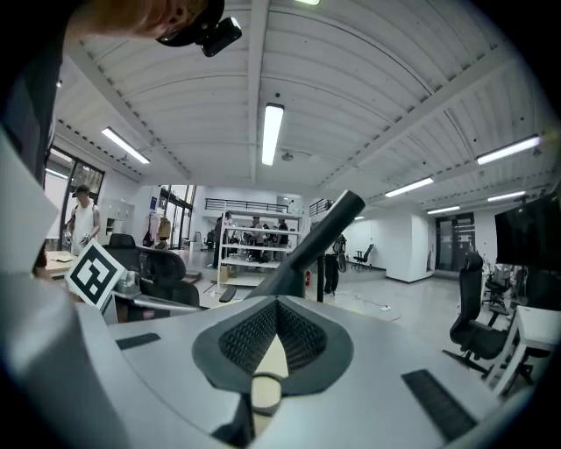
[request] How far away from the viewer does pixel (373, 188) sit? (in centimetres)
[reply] 341 cm
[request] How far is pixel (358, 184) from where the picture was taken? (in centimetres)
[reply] 336 cm
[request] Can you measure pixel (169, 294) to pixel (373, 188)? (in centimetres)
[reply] 475 cm
